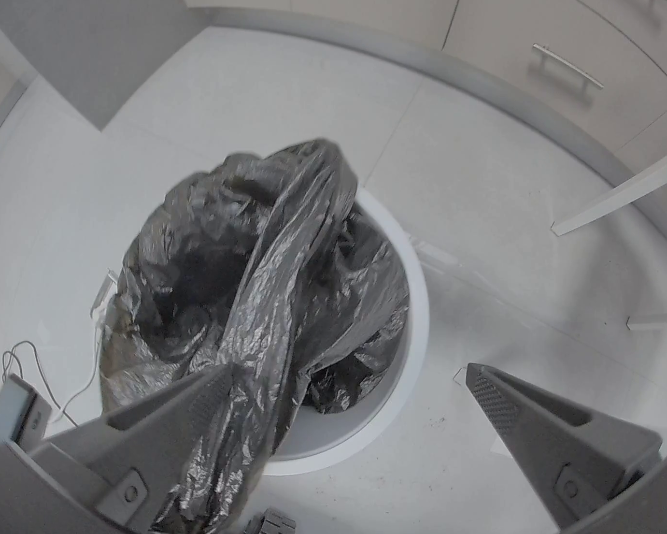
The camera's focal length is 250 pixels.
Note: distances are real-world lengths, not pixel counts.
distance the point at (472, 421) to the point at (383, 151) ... 527mm.
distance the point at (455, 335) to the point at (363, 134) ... 422mm.
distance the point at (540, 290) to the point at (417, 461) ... 385mm.
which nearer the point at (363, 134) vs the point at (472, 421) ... The point at (472, 421).
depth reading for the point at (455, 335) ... 392mm.
